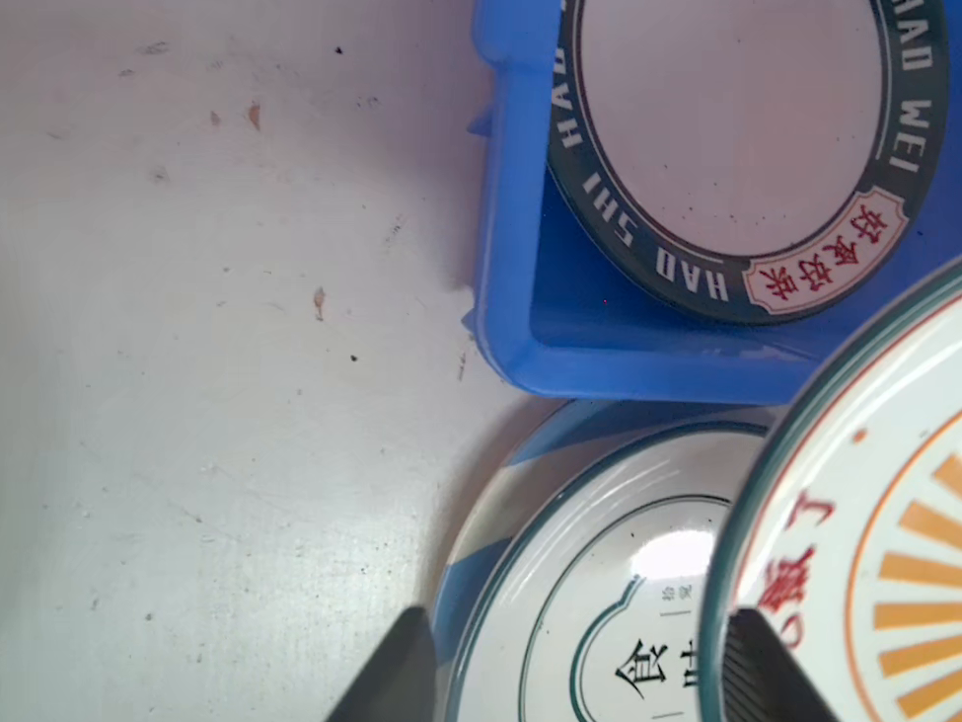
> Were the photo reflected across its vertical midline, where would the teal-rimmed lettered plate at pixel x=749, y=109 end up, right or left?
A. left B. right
A.
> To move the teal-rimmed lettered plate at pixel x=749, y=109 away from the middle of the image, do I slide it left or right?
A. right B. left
A.
